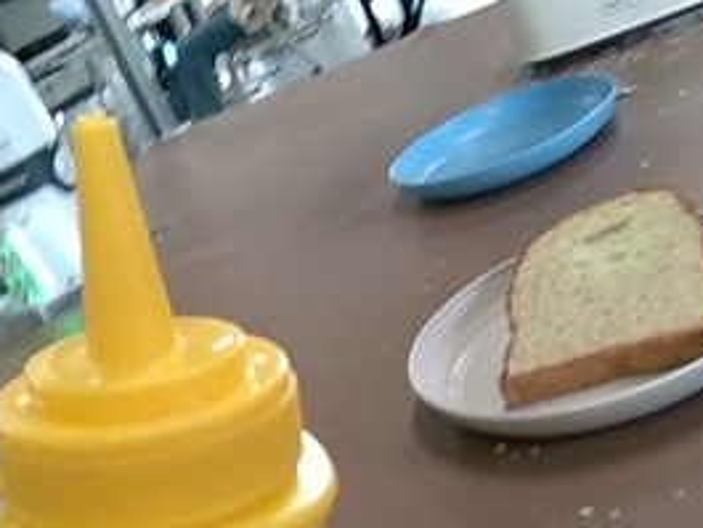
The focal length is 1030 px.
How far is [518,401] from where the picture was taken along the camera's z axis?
0.516m

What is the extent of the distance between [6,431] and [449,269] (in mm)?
632

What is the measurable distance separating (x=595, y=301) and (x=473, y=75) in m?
0.742

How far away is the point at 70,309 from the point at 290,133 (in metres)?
0.440

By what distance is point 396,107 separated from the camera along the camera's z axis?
1.255 metres

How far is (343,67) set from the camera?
5.413ft

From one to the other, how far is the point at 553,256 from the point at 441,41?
96.4 cm

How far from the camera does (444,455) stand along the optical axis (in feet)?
1.686

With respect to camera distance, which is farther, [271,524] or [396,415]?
[396,415]

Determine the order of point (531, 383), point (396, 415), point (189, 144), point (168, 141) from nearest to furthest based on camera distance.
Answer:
1. point (531, 383)
2. point (396, 415)
3. point (189, 144)
4. point (168, 141)

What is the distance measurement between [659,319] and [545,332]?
59mm

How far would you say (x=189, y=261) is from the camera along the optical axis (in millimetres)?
1030

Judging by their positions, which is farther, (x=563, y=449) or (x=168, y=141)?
(x=168, y=141)

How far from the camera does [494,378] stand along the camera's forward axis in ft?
1.806

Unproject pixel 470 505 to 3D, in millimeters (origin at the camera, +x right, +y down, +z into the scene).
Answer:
(55, 111, 467)

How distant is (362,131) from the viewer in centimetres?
121.5

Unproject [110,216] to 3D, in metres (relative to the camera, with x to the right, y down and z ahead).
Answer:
(-0.027, -0.005, 0.116)

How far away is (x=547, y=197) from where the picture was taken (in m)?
0.782

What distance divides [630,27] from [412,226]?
37.1cm

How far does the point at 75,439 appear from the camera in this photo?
110 millimetres

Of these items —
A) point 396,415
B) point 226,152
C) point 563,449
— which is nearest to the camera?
point 563,449

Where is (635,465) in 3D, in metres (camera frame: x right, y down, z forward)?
(0.123, 0.088, 0.447)
